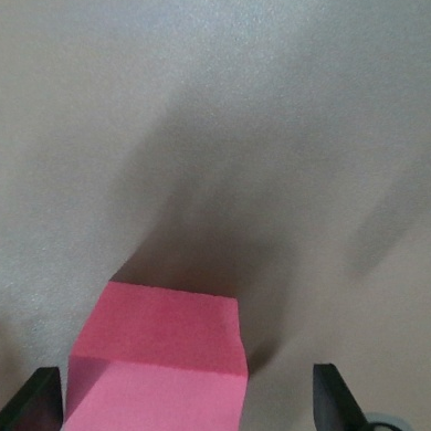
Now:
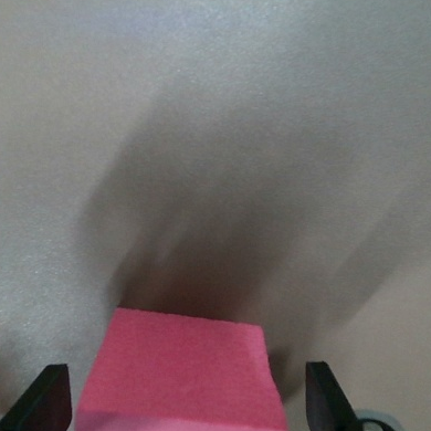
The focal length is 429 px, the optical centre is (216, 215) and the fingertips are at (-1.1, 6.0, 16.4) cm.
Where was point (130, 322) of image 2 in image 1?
[120, 292]
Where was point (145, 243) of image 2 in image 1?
[148, 231]
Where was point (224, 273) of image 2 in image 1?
[222, 259]
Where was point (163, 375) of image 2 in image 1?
[144, 333]
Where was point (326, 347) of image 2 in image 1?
[317, 331]
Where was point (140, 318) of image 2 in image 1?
[129, 290]
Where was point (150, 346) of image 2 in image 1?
[135, 311]
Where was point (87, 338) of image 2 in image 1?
[88, 309]
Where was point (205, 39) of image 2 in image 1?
[212, 39]
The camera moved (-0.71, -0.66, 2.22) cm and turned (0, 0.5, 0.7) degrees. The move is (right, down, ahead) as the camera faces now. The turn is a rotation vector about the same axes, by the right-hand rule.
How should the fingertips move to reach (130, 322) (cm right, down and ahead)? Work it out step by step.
Same point in image 1: (120, 292)
Lens distortion: small
Corrected for the turn = (120, 292) rotated by (0, -0.5, -0.7) degrees = (117, 293)
Disparity in y = 293 − 322 = -29 px
Pixels from centre = 293 − 215 = 78 px
Depth = (focal length × move down − pixels from centre × move ahead) ÷ disparity = (429 × (-0.66) − 78 × 2.22) ÷ (-29) = (-283.14 − 173.16) ÷ (-29) = -456.3 ÷ (-29) = 15.7 cm
Right of the camera = (x − centre x) × depth ÷ focal length = (130 − 216) × 15.7 ÷ 429 = -3.1 cm
Down from the camera = (y − centre y) × depth ÷ focal length = (322 − 215) × 15.7 ÷ 429 = 3.9 cm
Offset = (right, down, depth) − fingertips = (-3.1, 3.9, 15.7) − (-1.1, 6.0, 16.4) = (-2.0, -2.1, -0.7) cm
Between the fingers? no
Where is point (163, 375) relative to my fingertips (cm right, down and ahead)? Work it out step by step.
Same point in image 1: (144, 333)
Lens distortion: small
Corrected for the turn = (144, 333) rotated by (0, -0.5, -0.7) degrees = (142, 334)
Disparity in y = 334 − 375 = -41 px
Pixels from centre = 334 − 215 = 119 px
Depth = (focal length × move down − pixels from centre × move ahead) ÷ disparity = (429 × (-0.66) − 119 × 2.22) ÷ (-41) = (-283.14 − 264.18) ÷ (-41) = -547.32 ÷ (-41) = 13.3 cm
Right of the camera = (x − centre x) × depth ÷ focal length = (163 − 216) × 13.3 ÷ 429 = -1.6 cm
Down from the camera = (y − centre y) × depth ÷ focal length = (375 − 215) × 13.3 ÷ 429 = 5.0 cm
Offset = (right, down, depth) − fingertips = (-1.6, 5.0, 13.3) − (-1.1, 6.0, 16.4) = (-0.5, -1.0, -3.1) cm
Between the fingers? maybe
